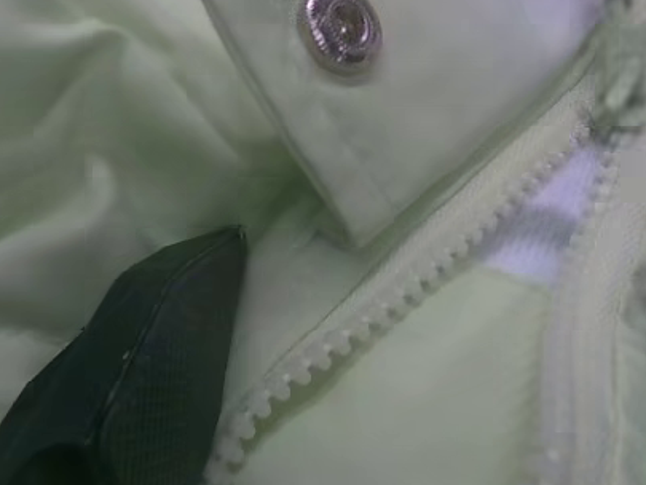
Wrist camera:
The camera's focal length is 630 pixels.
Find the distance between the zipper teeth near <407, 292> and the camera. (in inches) About 3.7 inches from the camera.
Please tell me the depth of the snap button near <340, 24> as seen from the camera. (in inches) Approximately 3.3 inches.
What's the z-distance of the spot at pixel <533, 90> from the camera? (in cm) Looks like 10.1 centimetres.
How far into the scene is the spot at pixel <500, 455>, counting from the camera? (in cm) 8.1 centimetres or so.
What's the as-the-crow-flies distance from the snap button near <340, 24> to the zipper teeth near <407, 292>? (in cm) About 4.0 centimetres apart.
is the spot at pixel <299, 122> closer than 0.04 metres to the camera nope
